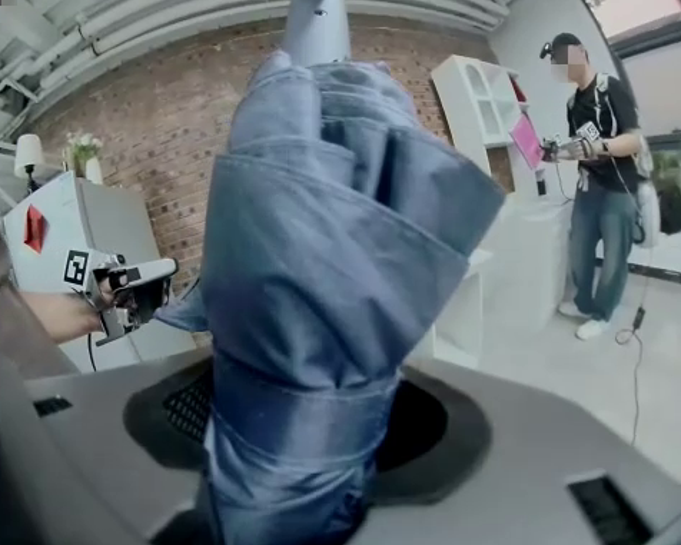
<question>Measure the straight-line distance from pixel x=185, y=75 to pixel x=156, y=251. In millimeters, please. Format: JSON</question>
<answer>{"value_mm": 1135}</answer>
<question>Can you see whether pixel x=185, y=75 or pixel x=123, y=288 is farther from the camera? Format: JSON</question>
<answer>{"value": "pixel x=185, y=75"}</answer>
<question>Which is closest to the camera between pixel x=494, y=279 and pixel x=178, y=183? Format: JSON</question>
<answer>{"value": "pixel x=178, y=183"}</answer>
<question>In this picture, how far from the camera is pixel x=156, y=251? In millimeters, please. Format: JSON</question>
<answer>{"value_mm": 946}</answer>
